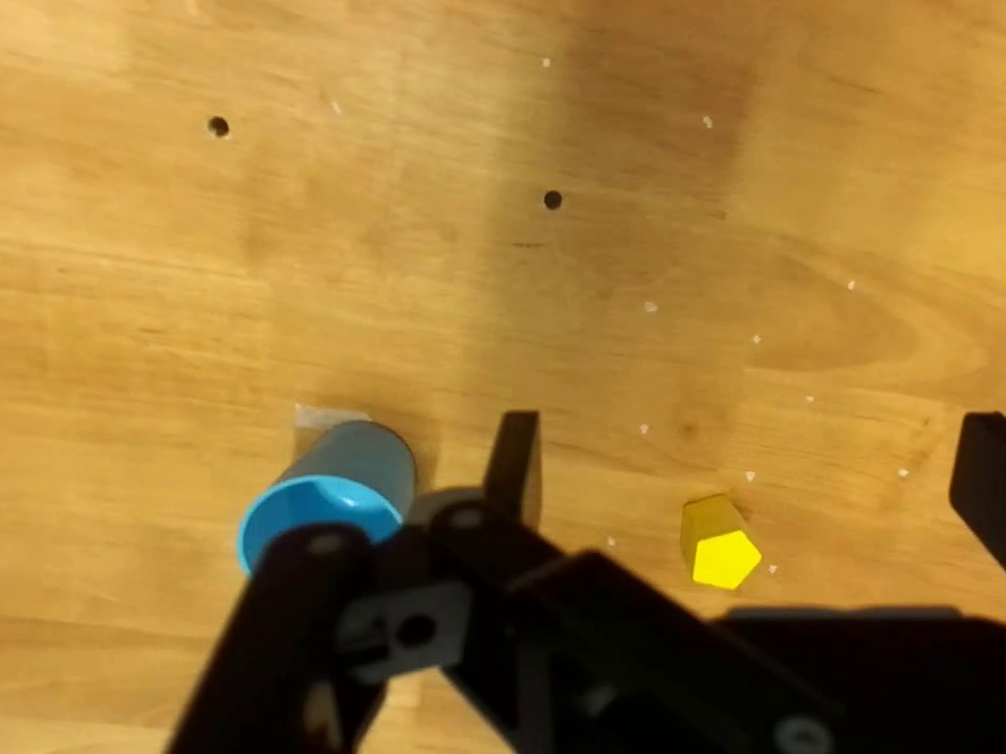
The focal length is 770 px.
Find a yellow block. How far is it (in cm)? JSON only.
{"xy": [720, 548], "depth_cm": 44.9}
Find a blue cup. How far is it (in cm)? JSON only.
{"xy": [361, 471], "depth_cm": 37.1}
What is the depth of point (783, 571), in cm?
49.3
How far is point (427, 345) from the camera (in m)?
0.42
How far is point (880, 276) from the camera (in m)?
0.43
